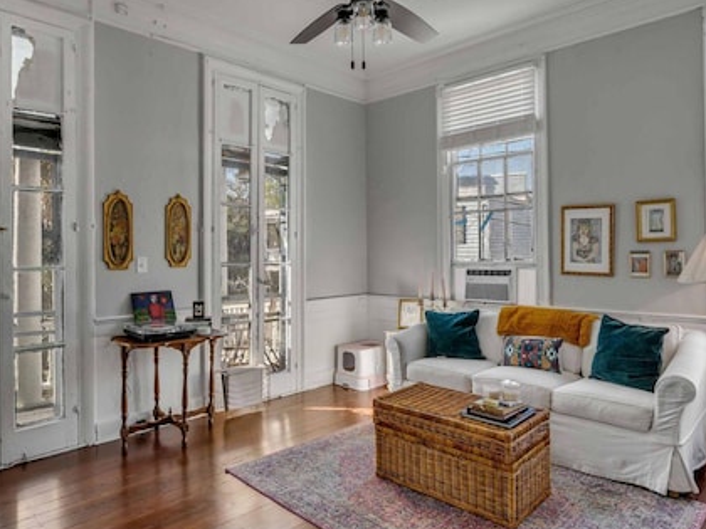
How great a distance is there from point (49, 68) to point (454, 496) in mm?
3829

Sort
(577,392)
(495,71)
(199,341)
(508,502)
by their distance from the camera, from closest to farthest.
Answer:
1. (508,502)
2. (577,392)
3. (199,341)
4. (495,71)

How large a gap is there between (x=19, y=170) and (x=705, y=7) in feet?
15.9

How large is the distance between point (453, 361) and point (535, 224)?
1.41 metres

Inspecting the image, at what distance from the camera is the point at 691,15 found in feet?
11.9

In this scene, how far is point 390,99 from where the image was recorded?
570 cm

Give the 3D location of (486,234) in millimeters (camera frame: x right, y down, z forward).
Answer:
(1270, -293, 4956)

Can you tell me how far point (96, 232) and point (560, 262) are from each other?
367 centimetres

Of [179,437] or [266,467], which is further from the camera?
[179,437]

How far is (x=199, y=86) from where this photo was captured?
4439 millimetres

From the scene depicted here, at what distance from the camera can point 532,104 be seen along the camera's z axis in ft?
15.0

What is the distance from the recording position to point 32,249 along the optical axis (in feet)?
11.8

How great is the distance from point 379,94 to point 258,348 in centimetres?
306

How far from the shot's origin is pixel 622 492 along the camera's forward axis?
9.88 ft

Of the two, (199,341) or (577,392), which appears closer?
(577,392)

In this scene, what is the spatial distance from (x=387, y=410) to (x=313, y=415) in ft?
5.03

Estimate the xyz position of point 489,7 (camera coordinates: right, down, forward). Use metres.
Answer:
(1.12, -2.10, 4.17)

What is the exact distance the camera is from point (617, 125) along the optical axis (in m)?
4.02

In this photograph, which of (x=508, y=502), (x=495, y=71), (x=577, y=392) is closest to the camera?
(x=508, y=502)

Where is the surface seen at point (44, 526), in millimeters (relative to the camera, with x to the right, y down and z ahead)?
(-1572, 1331, 2743)

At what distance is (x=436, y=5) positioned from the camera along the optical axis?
4.13 meters

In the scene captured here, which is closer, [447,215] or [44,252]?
[44,252]

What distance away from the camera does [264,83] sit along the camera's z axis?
491 cm
